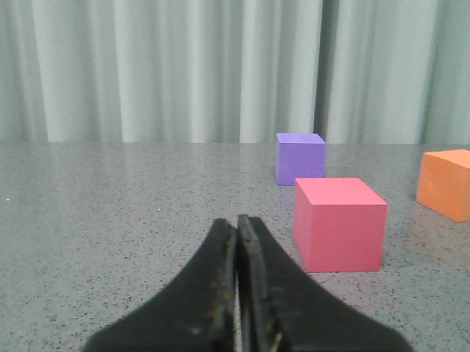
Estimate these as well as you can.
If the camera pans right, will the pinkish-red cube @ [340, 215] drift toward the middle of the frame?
Yes.
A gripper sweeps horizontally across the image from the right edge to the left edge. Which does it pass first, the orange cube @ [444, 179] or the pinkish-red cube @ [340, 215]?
The orange cube.
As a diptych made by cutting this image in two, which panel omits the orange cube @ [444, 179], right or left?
Left.
